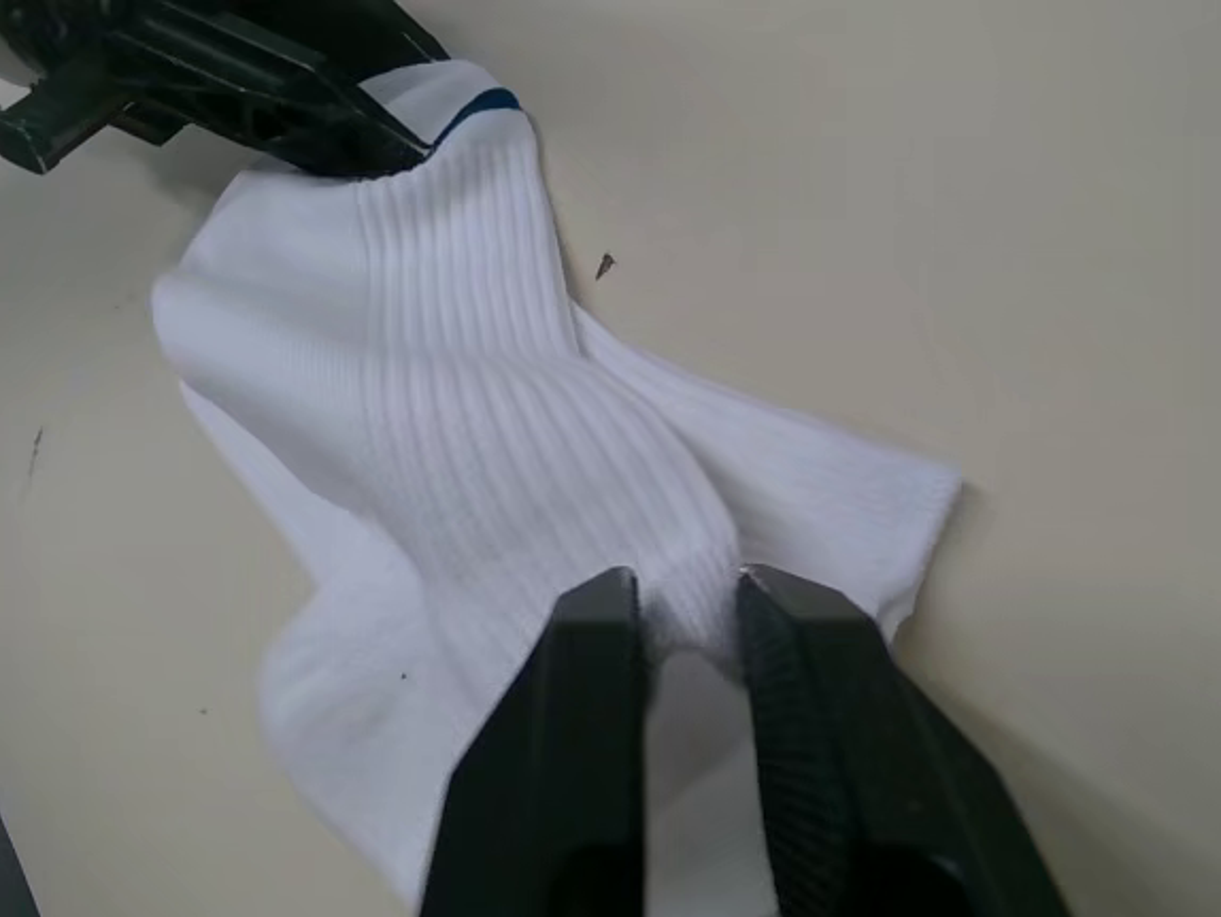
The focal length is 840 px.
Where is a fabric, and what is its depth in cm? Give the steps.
Pixel: (458, 447)
Opposite edges: (298, 786), (662, 361)
Size in pixels = sqrt((662 - 298)^2 + (786 - 361)^2) = 560 px
Real size: about 9.7 cm
Distance from the camera = focal length * real size / size in pixels = 840 * 9.7 / 560 = 14.5 cm
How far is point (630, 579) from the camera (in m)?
0.091
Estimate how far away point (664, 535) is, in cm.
11.4
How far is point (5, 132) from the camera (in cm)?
18.0
